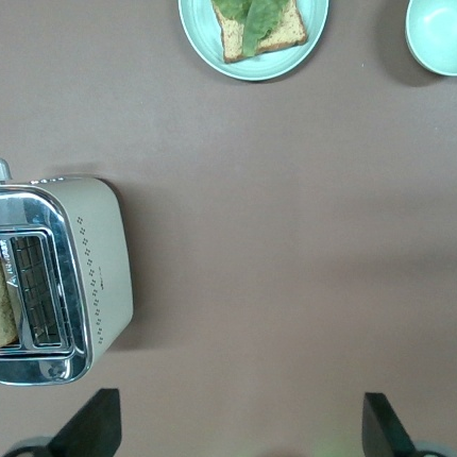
The approach-axis offset between the TCP and the toaster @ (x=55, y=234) is thirty-one centimetres.
Measured sideways from the fingers, the position of the toaster is twenty-three centimetres to the left.
In the gripper's frame, the toaster's up/down displacement from the approach line is six centimetres up.
